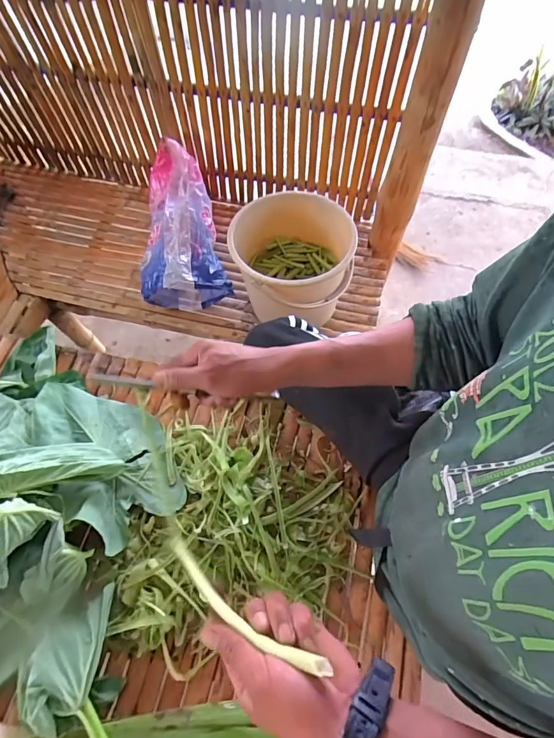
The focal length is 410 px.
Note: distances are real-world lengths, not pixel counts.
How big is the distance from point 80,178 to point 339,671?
66.23 inches

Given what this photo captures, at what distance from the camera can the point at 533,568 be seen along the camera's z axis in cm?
23.9

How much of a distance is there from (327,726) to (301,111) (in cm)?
123.8

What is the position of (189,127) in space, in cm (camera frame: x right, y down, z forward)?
(-25.9, -72.1, 121.4)

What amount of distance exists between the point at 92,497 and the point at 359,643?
0.433 meters

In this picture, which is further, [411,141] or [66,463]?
[411,141]

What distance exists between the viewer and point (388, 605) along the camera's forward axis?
0.593 m

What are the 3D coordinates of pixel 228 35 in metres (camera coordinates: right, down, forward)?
(-0.126, -0.887, 1.065)

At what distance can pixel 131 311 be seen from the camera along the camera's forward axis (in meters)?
1.252

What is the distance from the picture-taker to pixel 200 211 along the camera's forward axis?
117.8 cm

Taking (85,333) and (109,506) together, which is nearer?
(109,506)

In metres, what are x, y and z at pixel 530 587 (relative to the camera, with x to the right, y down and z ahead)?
(0.151, 0.130, 0.241)

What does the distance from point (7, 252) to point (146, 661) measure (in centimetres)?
127.5

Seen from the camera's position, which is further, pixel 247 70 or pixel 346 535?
pixel 247 70

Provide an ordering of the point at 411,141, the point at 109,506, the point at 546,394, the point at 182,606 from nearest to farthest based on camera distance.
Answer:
the point at 546,394 → the point at 182,606 → the point at 109,506 → the point at 411,141

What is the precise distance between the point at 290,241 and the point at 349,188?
0.320 metres

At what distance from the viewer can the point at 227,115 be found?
3.835ft

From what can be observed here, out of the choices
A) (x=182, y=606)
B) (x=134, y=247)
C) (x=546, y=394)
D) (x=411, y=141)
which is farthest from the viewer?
(x=134, y=247)

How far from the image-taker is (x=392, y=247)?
50.26 inches

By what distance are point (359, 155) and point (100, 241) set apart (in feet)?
2.880

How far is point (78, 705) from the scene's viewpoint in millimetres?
519

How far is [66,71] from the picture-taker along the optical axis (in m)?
1.161

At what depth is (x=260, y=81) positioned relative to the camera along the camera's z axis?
1.110 m
